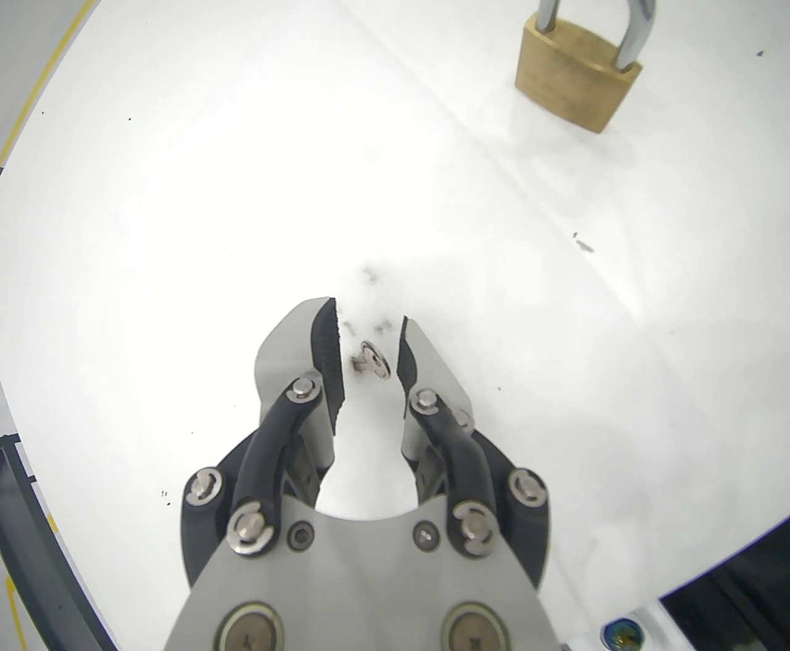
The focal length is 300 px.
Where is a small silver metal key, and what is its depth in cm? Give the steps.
Pixel: (373, 359)
Edge pixels: (358, 352), (385, 379)
Size in the image = √((385 − 358)² + (379 − 352)²) = 38 px
Real size ≈ 1.9 cm
Distance = focal length × real size ÷ size in the image = 300 × 1.9 ÷ 38 = 15.0 cm
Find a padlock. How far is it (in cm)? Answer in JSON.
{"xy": [573, 76], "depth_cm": 10.5}
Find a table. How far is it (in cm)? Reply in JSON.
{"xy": [155, 184], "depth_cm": 19.7}
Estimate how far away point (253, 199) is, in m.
0.170
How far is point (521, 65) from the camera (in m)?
0.117
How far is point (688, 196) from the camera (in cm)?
11.1
